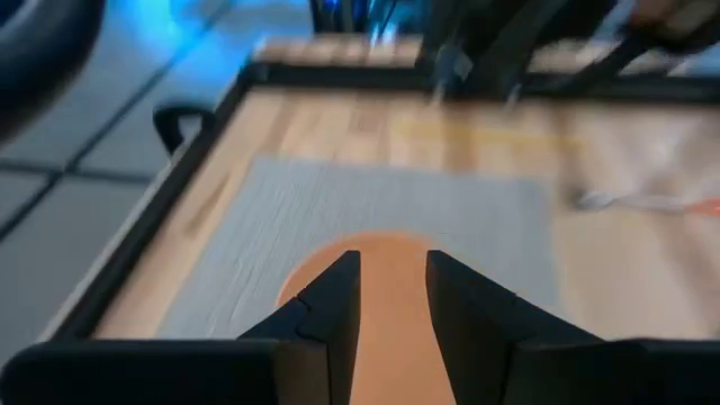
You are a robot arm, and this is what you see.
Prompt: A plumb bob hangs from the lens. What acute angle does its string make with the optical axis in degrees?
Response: 42 deg.

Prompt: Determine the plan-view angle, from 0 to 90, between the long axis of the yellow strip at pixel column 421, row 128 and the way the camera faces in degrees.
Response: 72 deg.

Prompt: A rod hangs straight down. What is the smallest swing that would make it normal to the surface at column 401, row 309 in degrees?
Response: 24 deg.

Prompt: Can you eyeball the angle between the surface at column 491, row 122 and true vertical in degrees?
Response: 90 deg.

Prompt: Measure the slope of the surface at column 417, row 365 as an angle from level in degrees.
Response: 3 deg.

